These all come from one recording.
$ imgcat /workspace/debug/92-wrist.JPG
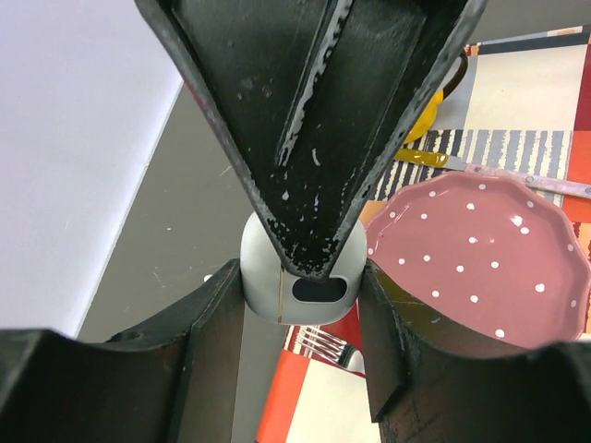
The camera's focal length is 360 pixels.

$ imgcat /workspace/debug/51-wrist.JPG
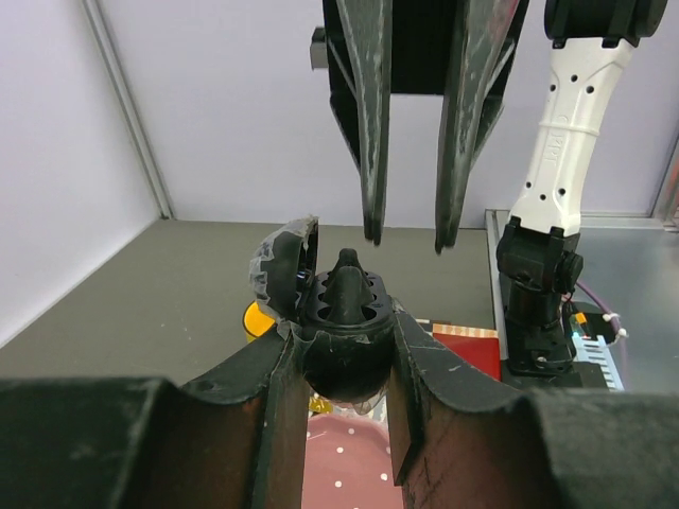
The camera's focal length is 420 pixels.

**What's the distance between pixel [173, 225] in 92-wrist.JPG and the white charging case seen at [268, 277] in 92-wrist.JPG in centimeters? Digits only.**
48.1

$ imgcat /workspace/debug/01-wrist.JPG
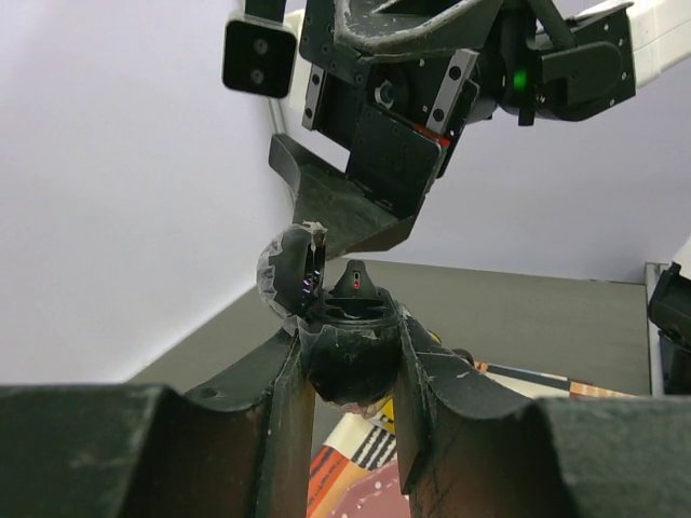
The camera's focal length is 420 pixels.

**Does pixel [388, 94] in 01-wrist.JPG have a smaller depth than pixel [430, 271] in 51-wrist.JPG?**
yep

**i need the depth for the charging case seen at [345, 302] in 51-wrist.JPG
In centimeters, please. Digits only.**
10.7

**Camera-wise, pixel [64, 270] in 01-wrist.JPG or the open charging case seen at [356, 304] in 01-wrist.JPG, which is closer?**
open charging case seen at [356, 304] in 01-wrist.JPG

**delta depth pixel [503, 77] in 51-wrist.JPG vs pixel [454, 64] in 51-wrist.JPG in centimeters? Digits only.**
4.5

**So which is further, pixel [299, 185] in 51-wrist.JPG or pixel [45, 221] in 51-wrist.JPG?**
pixel [299, 185] in 51-wrist.JPG

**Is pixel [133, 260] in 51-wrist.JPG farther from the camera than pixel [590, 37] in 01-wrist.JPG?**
yep

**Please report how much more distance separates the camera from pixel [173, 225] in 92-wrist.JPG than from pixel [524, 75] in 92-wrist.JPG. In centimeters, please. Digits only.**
18.9

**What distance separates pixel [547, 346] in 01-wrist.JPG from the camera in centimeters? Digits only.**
58.3

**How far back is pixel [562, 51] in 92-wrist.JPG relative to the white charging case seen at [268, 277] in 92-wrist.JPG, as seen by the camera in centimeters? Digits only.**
24.1

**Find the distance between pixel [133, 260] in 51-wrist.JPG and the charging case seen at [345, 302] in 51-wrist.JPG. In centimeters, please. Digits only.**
80.5

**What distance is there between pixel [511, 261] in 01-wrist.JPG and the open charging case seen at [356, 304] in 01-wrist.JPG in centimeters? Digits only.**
78.1

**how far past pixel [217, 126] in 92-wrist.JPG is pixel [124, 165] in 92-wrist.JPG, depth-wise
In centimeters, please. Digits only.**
57.4

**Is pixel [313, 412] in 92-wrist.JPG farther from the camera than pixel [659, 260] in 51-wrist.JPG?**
nope

